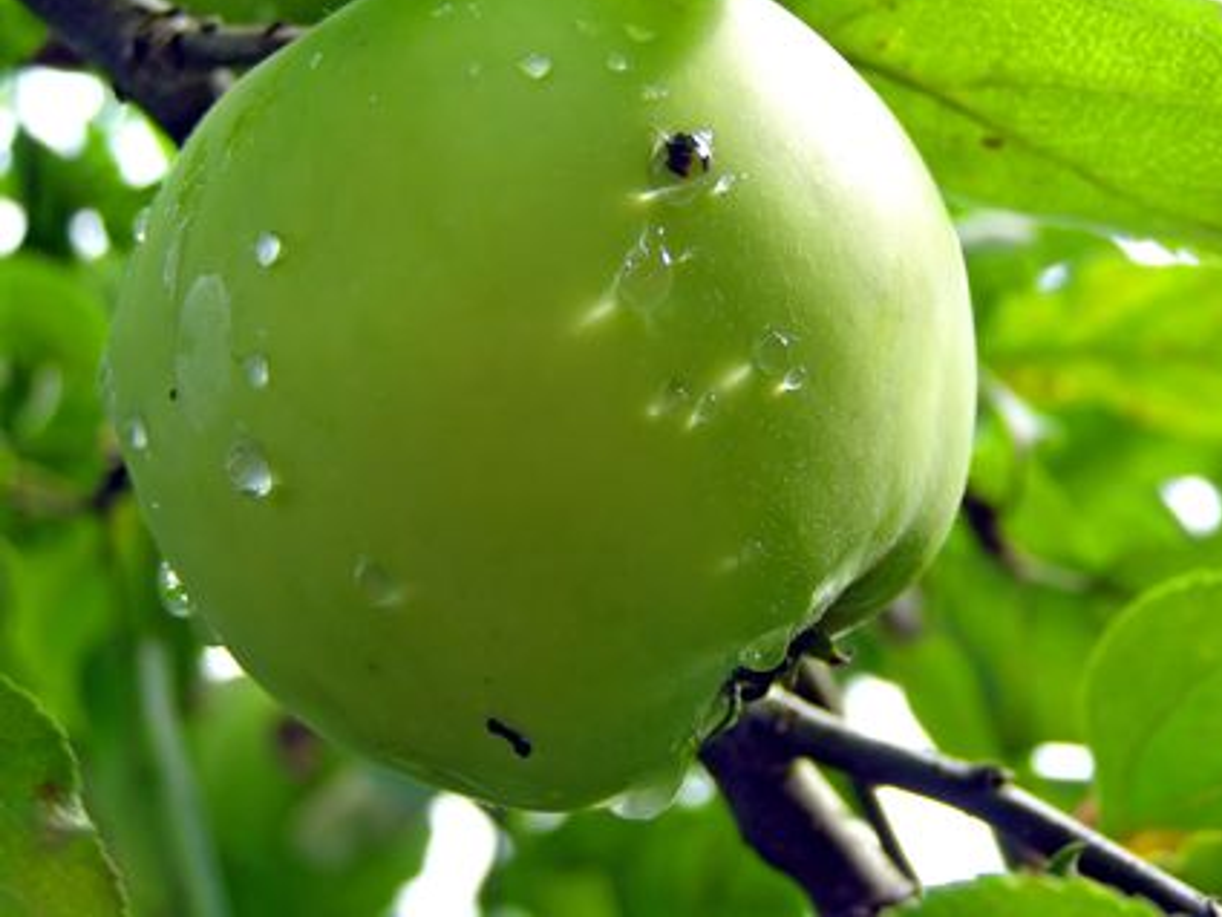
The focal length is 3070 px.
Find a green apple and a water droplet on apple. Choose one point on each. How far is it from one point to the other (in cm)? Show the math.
Green apple: pixel (543, 367), depth ≈ 24.7 cm
Water droplet on apple: pixel (203, 350), depth ≈ 25.8 cm
Difference in the image plane ≈ 2.9 cm
Depth difference = 25.8 − 24.7 = 1.1 cm
Distance = √(difference in the image plane² + depth difference²) = √(2.9² + 1.1²) = 3.1 cm
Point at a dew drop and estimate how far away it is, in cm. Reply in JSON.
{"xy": [647, 272], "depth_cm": 24.8}
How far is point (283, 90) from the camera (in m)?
0.264
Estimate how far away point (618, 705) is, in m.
0.258
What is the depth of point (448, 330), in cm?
24.7
